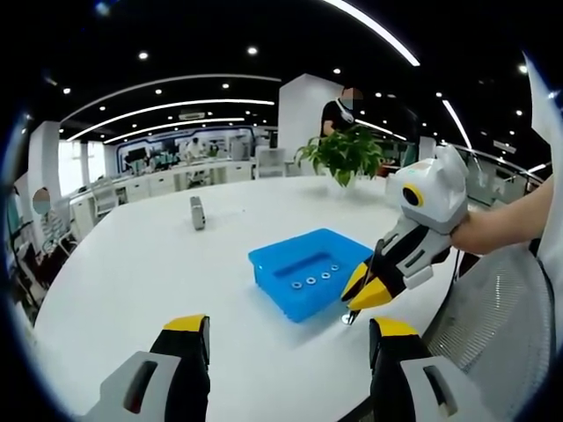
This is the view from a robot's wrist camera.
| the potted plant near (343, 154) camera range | 64 cm |
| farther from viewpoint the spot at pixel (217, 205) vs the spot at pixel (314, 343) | the spot at pixel (217, 205) |
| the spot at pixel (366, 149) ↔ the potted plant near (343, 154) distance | 11 cm |
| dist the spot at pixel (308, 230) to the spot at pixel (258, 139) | 503 cm |
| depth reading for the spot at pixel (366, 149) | 65 cm |
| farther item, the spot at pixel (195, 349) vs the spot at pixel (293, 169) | the spot at pixel (293, 169) |
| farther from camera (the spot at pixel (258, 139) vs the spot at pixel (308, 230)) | the spot at pixel (258, 139) |
